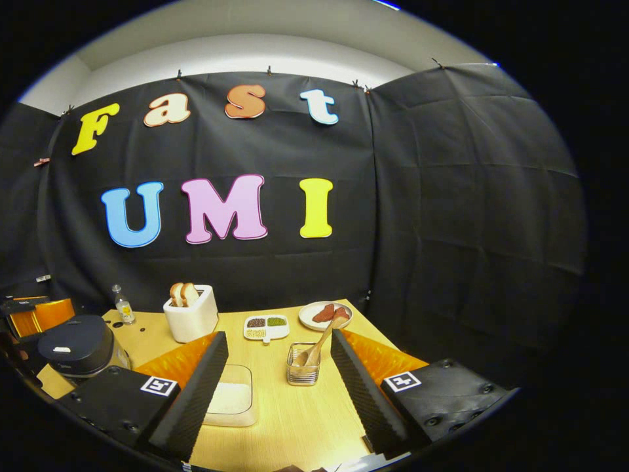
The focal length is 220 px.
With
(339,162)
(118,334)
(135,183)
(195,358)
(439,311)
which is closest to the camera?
(195,358)

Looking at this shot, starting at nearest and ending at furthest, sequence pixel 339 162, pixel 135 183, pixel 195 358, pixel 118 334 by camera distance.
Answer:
pixel 195 358 → pixel 118 334 → pixel 135 183 → pixel 339 162

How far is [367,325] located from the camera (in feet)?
2.121

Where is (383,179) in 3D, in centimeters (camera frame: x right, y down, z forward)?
(38.2, -33.8, 105.2)

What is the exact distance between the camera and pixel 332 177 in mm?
974

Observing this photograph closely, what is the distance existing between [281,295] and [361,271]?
448 millimetres

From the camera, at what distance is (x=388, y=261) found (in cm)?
105.2

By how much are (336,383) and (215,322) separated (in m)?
0.492

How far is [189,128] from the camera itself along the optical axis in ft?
2.258

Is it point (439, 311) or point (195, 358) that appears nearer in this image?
point (195, 358)

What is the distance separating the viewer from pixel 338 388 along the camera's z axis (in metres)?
0.363

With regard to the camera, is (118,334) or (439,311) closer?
(118,334)

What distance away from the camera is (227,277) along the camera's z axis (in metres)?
0.828

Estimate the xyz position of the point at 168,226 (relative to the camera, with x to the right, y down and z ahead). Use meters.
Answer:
(-0.594, -0.050, 0.709)

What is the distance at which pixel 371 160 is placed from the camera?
1056 mm

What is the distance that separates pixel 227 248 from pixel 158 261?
0.321 meters

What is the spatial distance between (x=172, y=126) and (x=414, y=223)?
4.031 ft

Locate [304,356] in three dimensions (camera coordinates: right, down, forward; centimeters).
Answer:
(-0.9, 32.0, 41.8)

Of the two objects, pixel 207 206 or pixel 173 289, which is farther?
pixel 207 206

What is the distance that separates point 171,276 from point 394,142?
51.66 inches

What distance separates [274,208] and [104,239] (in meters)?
0.827

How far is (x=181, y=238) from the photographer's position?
737mm

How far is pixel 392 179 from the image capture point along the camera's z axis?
1.004m
